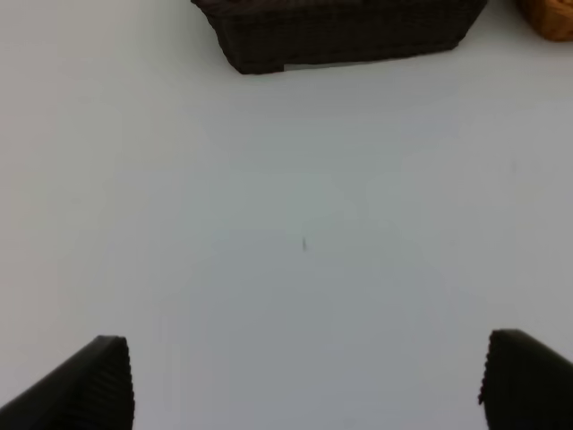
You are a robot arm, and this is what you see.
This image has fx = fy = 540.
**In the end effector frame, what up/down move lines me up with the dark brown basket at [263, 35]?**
Up 1.4 in.

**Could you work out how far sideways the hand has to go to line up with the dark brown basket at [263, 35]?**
Left 1.0 in.

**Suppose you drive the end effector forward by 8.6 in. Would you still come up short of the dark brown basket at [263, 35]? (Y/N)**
Y.

